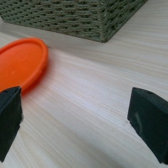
Length of the straight line joining the disc at 10,68 and point 108,7 (centimetres)?

The real-world distance between the disc at 10,68 and point 108,7 is approximately 18.9 centimetres.

Camera-to-disc at 10,68 range (centimetres)?

Looking through the camera, the disc at 10,68 is about 25.9 centimetres away.

Compute the norm of the vector from point 5,96 to point 72,118. Report lengths in centimetres.

From point 5,96 to point 72,118 it is 10.6 centimetres.

Which is the more faraway one, point 5,96 or point 108,7?

Of point 5,96 and point 108,7, the more distant from the viewpoint is point 108,7.

What is the Euclidean distance between point 54,56 and point 113,68 (centimetres)?

Taking depth into account, point 54,56 and point 113,68 are 10.5 centimetres apart.

Give an estimate of the distance between point 8,155 and point 50,122. Report lengths in centimetres.

Measured in 3D, the distance from point 8,155 to point 50,122 is 5.9 centimetres.

What's the z-distance of point 8,155 from the camera (centimetres)?

The depth of point 8,155 is 15.9 centimetres.

